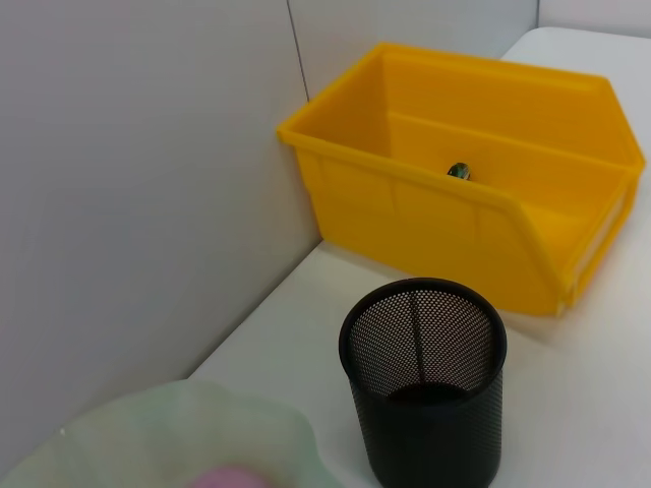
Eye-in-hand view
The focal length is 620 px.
Looking through the camera, pixel (317, 141) is about 44 cm away.
Looking through the camera, pixel (113, 68) is about 34 cm away.
Looking through the camera, the yellow trash can near (468, 203) is about 38 cm away.
Looking through the camera, the pen holder near (422, 381) is about 40 cm away.
Looking through the camera, pixel (342, 413) is about 41 cm away.
Looking through the camera, pixel (369, 317) is about 35 cm away.
Straight-line distance, the pen holder near (422, 381) to the yellow trash can near (468, 203): 12 cm.
Pixel (199, 270) lies at roughly 44 cm from the camera.
